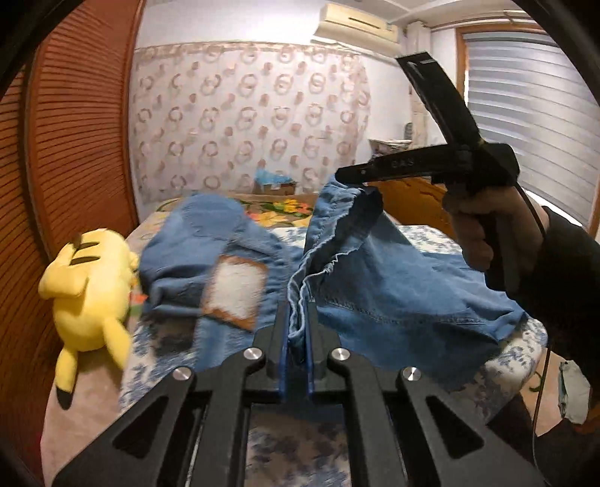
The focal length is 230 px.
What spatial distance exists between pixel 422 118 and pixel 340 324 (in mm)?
2378

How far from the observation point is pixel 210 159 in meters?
1.859

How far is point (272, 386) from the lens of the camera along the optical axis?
0.063m

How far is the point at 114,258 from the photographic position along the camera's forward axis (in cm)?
48.6

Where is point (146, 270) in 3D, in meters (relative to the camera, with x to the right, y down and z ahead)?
(-0.185, 0.026, 0.236)

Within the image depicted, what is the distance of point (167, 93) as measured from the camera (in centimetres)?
143.0

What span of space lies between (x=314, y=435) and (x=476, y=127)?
285mm

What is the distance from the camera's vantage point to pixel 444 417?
0.137 ft

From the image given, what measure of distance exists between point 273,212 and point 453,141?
47.04 inches

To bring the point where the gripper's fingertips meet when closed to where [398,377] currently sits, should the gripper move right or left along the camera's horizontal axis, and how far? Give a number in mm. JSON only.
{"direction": "right", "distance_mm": 32}

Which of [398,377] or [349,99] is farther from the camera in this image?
[349,99]

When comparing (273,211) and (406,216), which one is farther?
(406,216)

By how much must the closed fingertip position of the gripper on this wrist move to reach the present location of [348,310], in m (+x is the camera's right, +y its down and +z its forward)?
(0.042, 0.016, 0.053)

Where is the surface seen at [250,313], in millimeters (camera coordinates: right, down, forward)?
(-43, 59, 200)

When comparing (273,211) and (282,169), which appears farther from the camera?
(282,169)

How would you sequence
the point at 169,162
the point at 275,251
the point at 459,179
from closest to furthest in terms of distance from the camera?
the point at 459,179 < the point at 275,251 < the point at 169,162

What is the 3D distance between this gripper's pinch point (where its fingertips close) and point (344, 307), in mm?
69

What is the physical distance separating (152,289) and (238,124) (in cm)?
198.7

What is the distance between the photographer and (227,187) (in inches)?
79.96

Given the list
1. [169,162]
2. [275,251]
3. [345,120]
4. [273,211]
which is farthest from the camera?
[345,120]

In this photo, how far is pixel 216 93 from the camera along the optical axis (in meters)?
1.577

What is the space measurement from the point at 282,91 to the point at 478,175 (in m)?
2.113

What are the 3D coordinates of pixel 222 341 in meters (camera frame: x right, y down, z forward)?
(-0.062, 0.075, 0.171)

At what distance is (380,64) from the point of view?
1709 millimetres

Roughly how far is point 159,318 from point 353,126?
2.292m

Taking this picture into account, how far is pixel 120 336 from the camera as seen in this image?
338mm

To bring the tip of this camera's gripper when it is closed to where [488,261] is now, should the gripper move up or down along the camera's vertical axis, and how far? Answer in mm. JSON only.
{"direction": "up", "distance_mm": 24}
